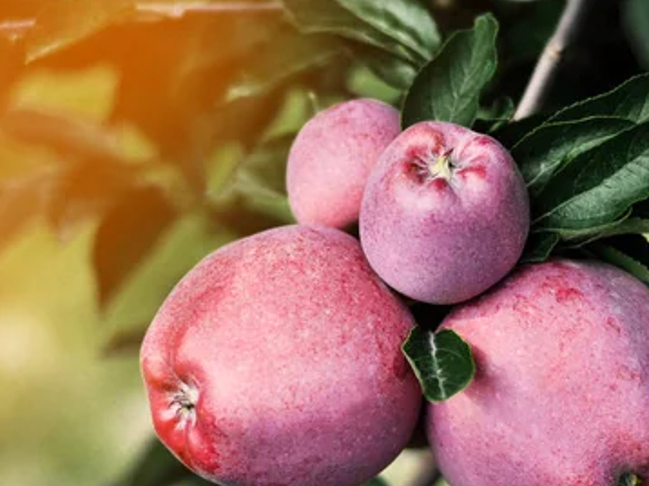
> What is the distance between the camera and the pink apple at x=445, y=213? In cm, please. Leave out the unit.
47.0
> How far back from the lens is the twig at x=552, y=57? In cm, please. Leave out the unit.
55.7
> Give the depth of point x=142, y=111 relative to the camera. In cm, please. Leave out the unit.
69.6
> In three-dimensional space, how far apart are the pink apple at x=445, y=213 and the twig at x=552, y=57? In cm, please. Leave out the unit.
10.5
